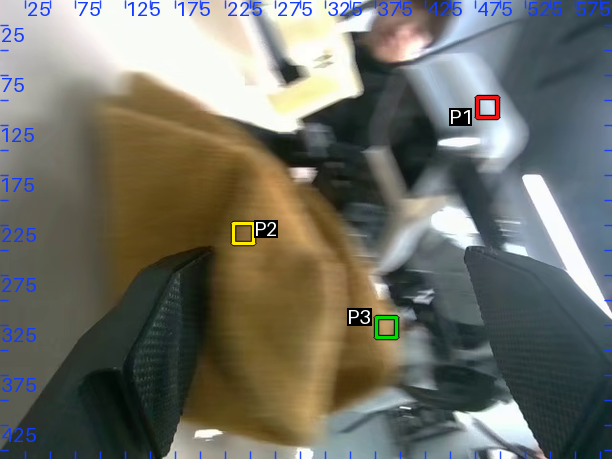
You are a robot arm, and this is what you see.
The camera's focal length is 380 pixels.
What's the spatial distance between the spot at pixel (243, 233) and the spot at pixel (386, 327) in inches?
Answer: 2.0 in.
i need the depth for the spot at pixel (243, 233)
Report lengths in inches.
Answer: 3.5 in.
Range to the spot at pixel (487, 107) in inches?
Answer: 4.8 in.
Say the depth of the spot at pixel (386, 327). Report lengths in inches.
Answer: 4.2 in.
